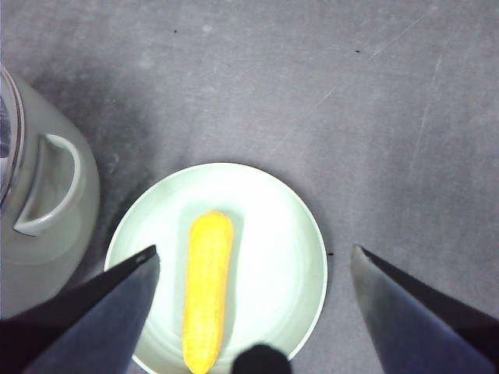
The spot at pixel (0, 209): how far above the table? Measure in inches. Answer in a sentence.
It's 5.4 in up.
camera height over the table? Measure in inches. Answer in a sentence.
The camera is at 13.6 in.
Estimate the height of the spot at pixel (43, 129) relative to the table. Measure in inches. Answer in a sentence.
It's 4.8 in up.
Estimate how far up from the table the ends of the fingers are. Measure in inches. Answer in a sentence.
I'd estimate 8.3 in.
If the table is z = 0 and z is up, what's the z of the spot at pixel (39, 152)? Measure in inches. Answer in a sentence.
Its height is 4.9 in.
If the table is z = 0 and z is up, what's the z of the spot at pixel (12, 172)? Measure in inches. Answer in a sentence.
Its height is 5.5 in.
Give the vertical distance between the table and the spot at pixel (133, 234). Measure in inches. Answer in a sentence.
It's 0.6 in up.
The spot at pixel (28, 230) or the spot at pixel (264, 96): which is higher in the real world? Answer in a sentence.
The spot at pixel (28, 230) is higher.
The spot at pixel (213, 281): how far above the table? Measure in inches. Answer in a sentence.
It's 1.6 in up.
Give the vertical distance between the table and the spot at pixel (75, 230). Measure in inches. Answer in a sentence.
It's 2.4 in up.
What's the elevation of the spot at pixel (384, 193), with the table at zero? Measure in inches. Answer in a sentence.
It's 0.0 in up.
